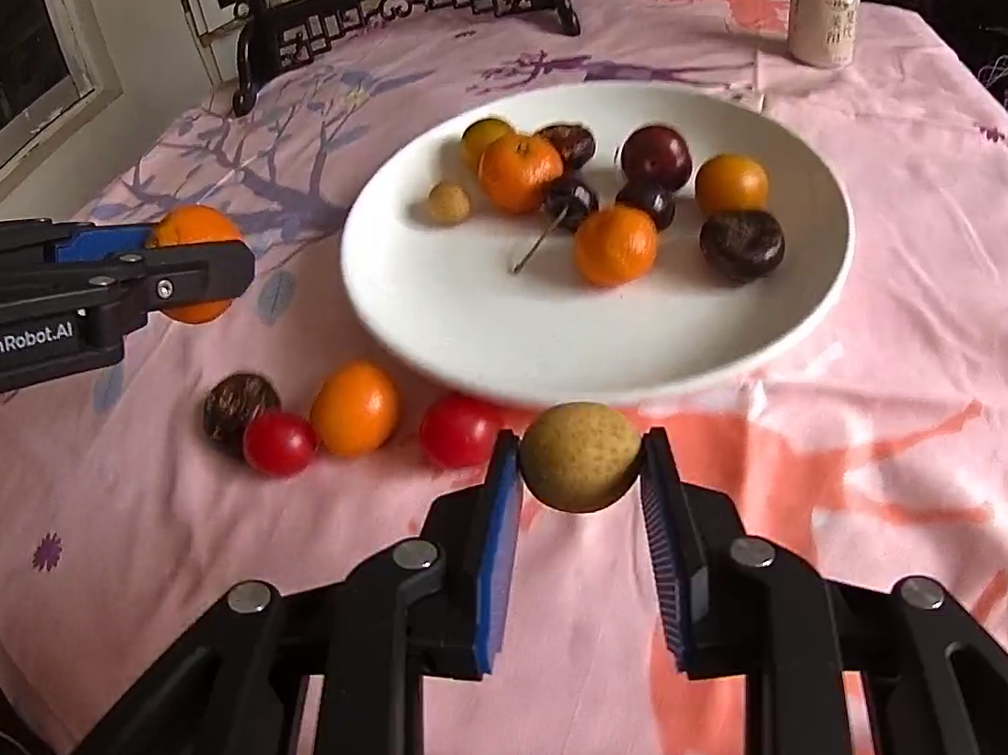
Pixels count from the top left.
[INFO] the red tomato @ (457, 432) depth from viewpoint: 19.7 cm
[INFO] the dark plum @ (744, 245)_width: 3.9 cm
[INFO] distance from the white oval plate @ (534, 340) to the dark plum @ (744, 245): 10.2 cm
